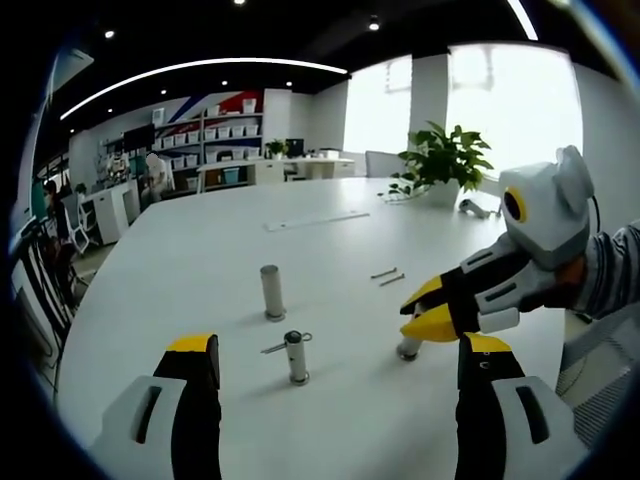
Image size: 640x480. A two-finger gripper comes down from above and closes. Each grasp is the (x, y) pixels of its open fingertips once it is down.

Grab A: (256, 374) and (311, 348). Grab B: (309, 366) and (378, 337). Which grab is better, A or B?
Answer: A

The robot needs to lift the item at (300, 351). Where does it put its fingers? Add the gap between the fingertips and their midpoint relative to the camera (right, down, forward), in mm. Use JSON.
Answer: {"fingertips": [[278, 335], [304, 393]], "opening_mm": 60, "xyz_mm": [-34, 92, 145]}

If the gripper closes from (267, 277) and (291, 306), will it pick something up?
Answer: Yes

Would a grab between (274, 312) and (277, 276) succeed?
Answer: Yes

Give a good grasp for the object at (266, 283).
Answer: [[247, 292], [298, 292]]

